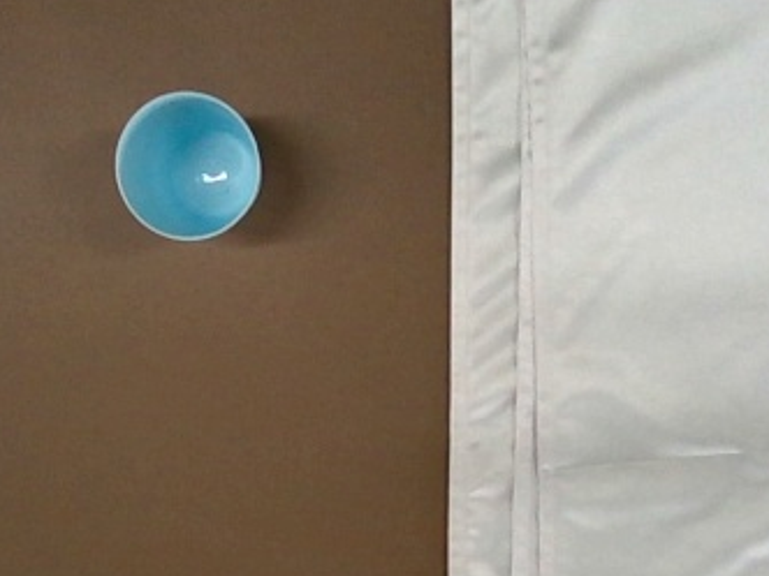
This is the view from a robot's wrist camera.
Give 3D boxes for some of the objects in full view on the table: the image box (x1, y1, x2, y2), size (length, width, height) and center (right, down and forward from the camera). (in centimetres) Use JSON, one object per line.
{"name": "blue cup", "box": [116, 90, 262, 241], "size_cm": [7.6, 7.1, 6.4], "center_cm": [-11.0, -6.8, 53.0]}

